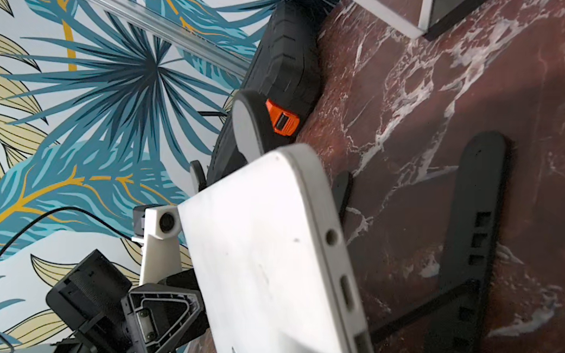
Q: If I drew a straight line from the point at 400,109 to the point at 251,12, how long would it be (mm)?
A: about 552 millimetres
Q: What's the range from the camera to the point at 434,186 (mm)?
A: about 235 millimetres
Q: how far the point at 325,280 from the point at 429,82
Give it in mm.
A: about 246 millimetres
Q: what is distance of the point at 325,280 to the camera
Give it in mm.
A: about 78 millimetres
Q: Tell me if the point at 426,344 is farther away than the point at 429,82.
A: nope
Q: Determine the additional camera distance of the point at 251,12 over the point at 400,109. Give it in mm.
A: about 462 millimetres
Q: Estimate how far from the lens the point at 153,82 is. Give it in mm.
A: about 884 millimetres
